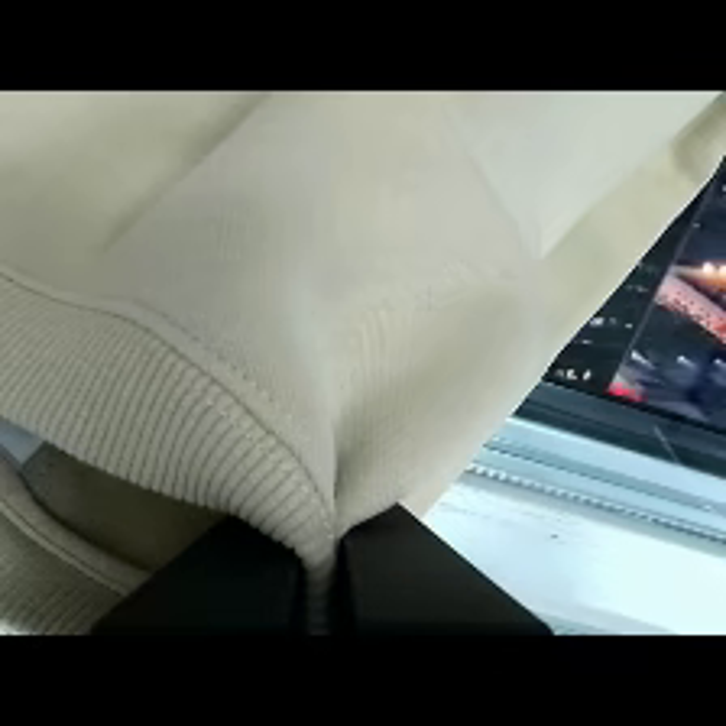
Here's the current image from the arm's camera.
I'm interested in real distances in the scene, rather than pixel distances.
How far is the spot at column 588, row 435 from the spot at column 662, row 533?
0.082 m
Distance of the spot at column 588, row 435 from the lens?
0.405 m
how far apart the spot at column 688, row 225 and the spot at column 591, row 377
0.085 m
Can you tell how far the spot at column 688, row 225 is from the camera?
0.339 m
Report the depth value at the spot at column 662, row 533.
0.430 m
